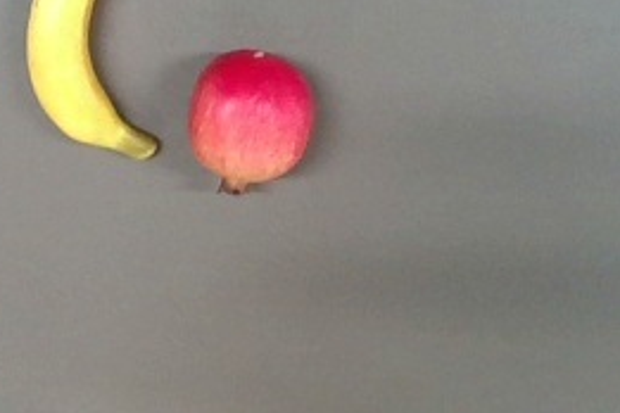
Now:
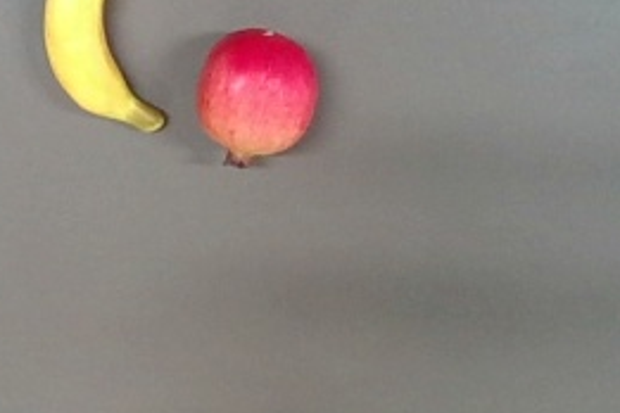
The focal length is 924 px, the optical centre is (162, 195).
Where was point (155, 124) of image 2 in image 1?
[147, 151]
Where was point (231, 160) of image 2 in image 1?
[226, 187]
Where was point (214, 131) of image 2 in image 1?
[205, 159]
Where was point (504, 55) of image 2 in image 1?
[514, 66]
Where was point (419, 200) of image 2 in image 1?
[428, 221]
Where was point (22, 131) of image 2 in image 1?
[11, 162]
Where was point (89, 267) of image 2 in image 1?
[85, 298]
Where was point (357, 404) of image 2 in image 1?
out of view
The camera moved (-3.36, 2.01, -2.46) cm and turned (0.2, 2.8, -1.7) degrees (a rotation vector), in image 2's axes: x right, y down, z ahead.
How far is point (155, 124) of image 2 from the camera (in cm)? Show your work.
In image 1: (147, 151)
Lens distortion: small
Without the rotation = (147, 151) rotated by (-0.2, -2.8, 1.7) degrees = (103, 153)
Shift in x = 103 − 155 = -52 px
Pixels from centre = 103 − 162 = -59 px
Depth = (focal length × move right − pixels from centre × move ahead) ÷ shift = (924 × (-3.36) − (-59) × (-2.46)) ÷ (-52) = (-3104.64 − 145.14) ÷ (-52) = -3249.78 ÷ (-52) = 62.5 cm
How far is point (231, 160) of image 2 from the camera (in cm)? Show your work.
In image 1: (226, 187)
Lens distortion: small
Without the rotation = (226, 187) rotated by (-0.2, -2.8, 1.7) degrees = (181, 191)
Shift in x = 181 − 231 = -50 px
Pixels from centre = 181 − 162 = 19 px
Depth = (focal length × move right − pixels from centre × move ahead) ÷ shift = (924 × (-3.36) − 19 × (-2.46)) ÷ (-50) = (-3104.64 − (-46.74)) ÷ (-50) = -3057.9 ÷ (-50) = 61.2 cm
